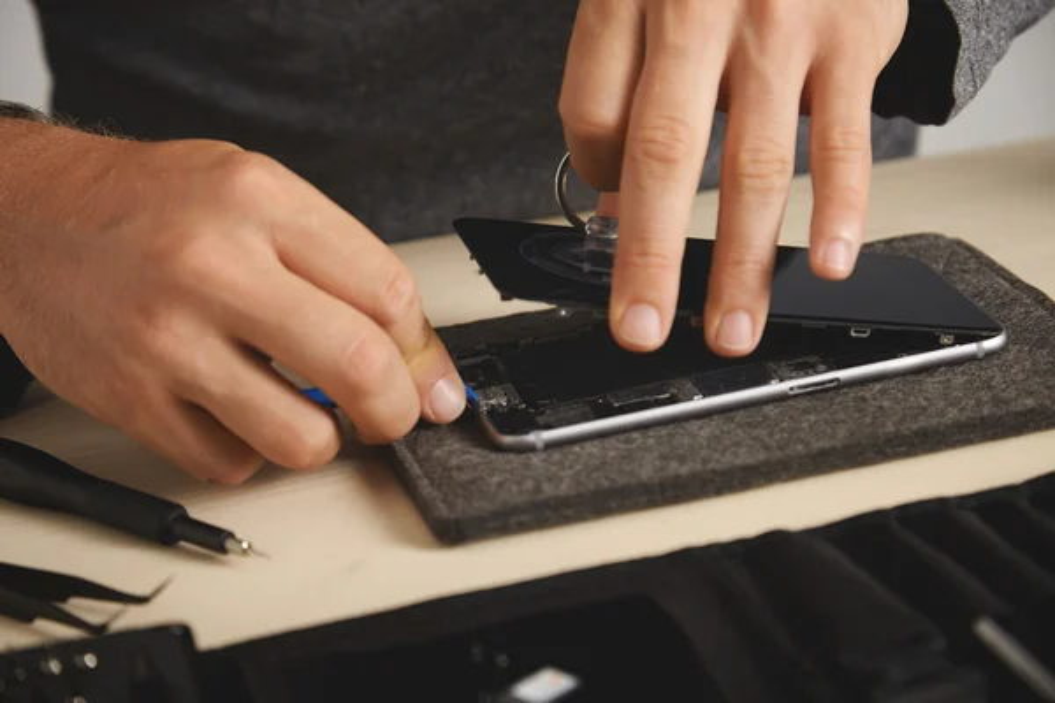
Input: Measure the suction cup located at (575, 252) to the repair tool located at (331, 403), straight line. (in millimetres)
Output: Around 72 mm.
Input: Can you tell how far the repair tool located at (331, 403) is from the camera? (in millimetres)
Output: Around 474 mm.
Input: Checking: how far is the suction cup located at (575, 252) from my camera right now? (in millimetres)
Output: Around 478 mm.
